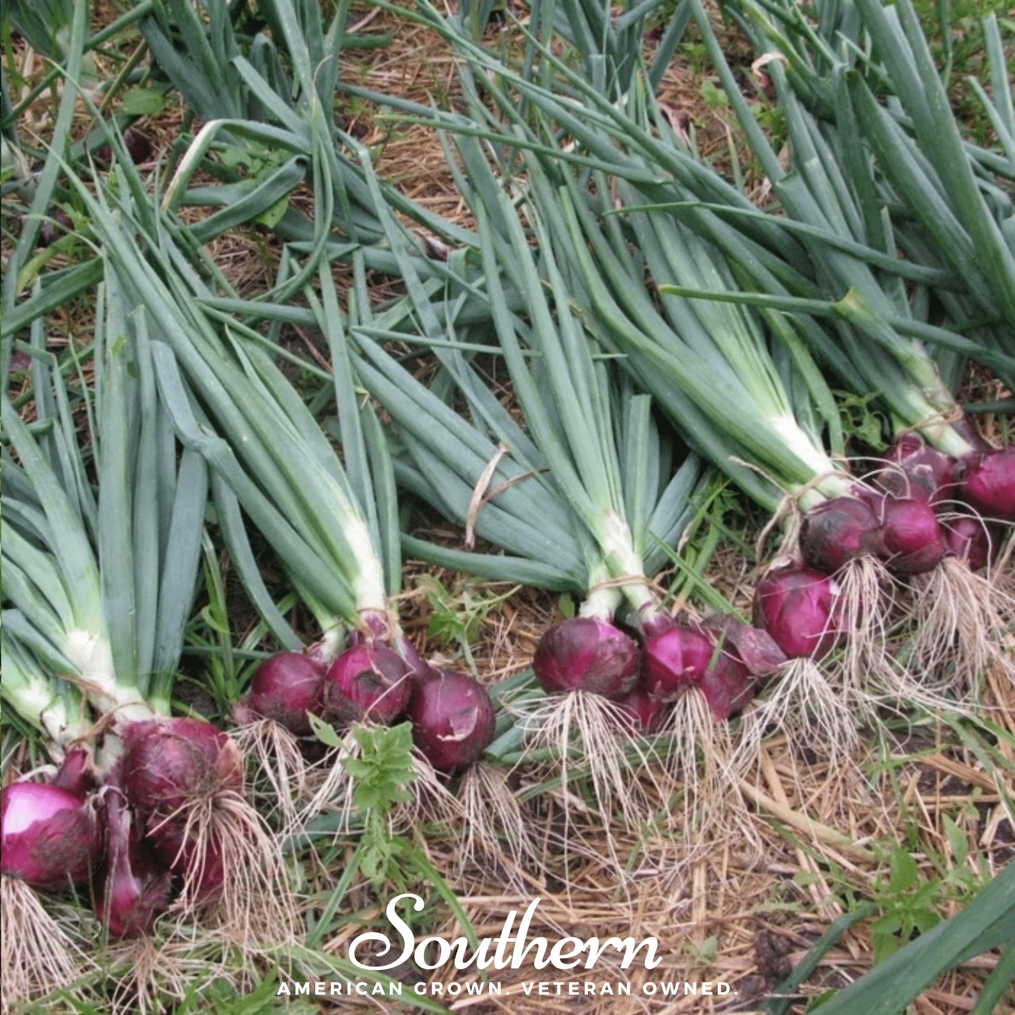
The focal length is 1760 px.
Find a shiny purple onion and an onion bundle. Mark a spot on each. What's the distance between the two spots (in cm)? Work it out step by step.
Shiny purple onion: pixel (130, 876), depth: about 93.9 cm
Onion bundle: pixel (566, 514), depth: about 107.5 cm
Difference in the image plane: about 30.5 cm
Depth difference = 107.5 - 93.9 = 13.6 cm
Distance = sqrt(difference in the image plane^2 + depth difference^2) = sqrt(30.5^2 + 13.6^2) = 33.4 cm
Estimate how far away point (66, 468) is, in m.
1.053
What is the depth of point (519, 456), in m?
1.087
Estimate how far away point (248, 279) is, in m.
1.253
